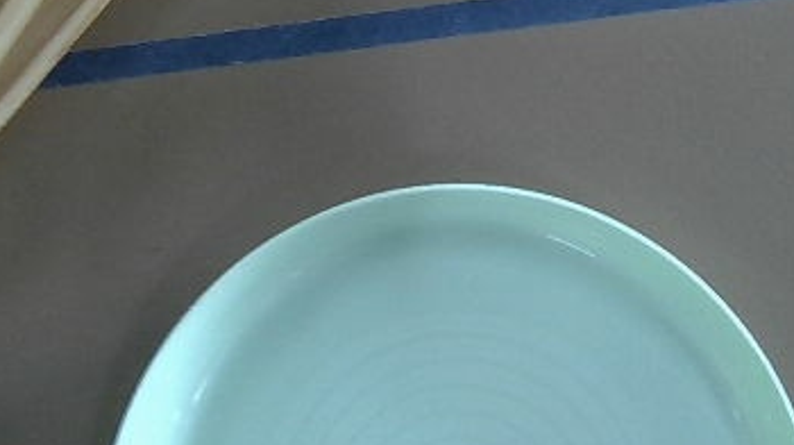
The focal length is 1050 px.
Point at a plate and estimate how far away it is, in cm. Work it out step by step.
Location: (457, 412)
Edge pixels: (128, 410), (792, 410)
Span in the image = 792 - 128 = 664 px
Physical span ≈ 17.5 cm
Depth = focal length · physical span / span in the image = 1050 · 17.5 / 664 = 27.7 cm
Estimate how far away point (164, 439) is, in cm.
28.6
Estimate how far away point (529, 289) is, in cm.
28.9
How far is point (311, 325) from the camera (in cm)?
29.2
